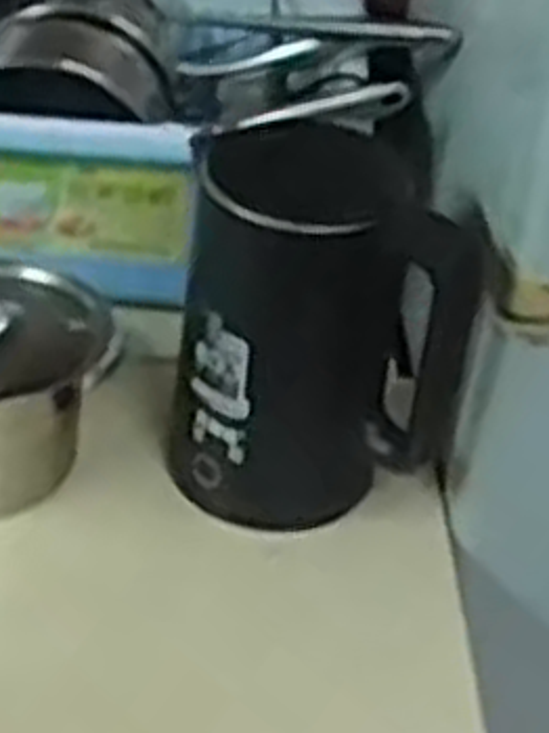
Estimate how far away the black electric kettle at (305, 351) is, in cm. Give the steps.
Edge pixels: (313, 120), (313, 528)
Real span ≈ 27.4 cm
Apparent span = 528 − 120 = 408 px
Focal length ≈ 1480 px
Distance = focal length × real span ÷ apparent span = 1480 × 27.4 ÷ 408 = 99.4 cm
